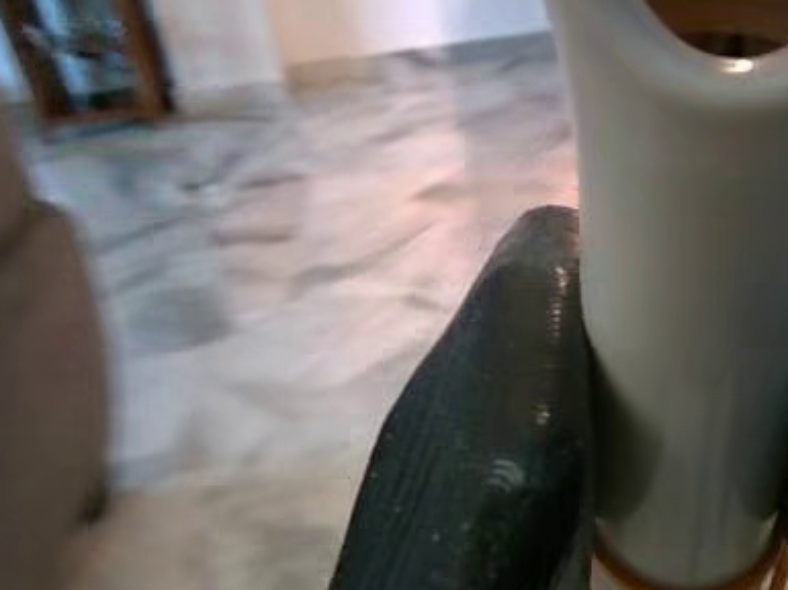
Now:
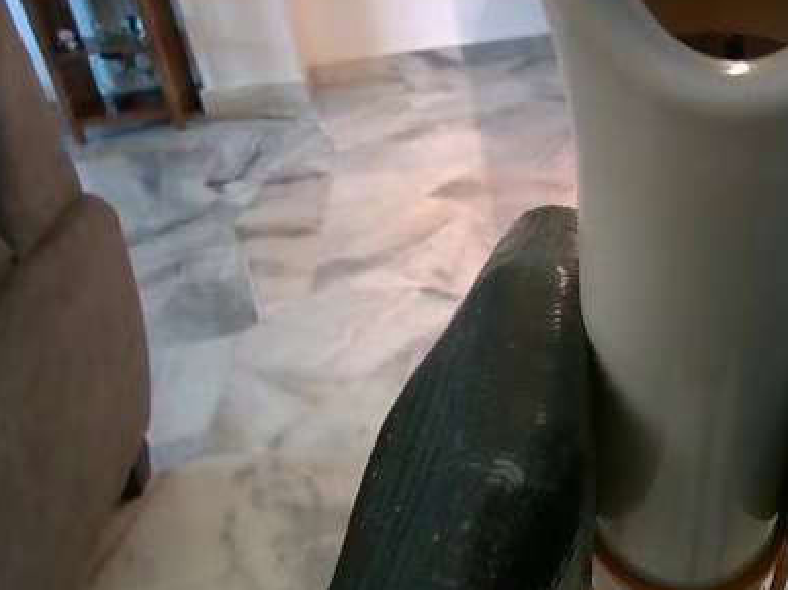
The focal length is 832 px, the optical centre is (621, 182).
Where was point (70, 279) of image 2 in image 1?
[28, 293]
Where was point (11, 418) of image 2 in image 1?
out of view
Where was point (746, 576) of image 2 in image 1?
on the gripper
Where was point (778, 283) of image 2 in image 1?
on the gripper
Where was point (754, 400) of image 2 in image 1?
on the gripper
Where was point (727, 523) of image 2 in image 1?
on the gripper
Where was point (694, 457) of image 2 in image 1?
on the gripper
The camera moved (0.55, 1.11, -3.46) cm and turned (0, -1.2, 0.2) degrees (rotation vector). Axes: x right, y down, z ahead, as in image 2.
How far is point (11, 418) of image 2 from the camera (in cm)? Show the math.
Same point in image 1: out of view, so can't triangulate
Estimated depth ~ 79.0 cm
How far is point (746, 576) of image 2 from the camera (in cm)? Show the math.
Same point in image 1: it moves with the camera, so can't triangulate
Estimated depth ~ 8.4 cm
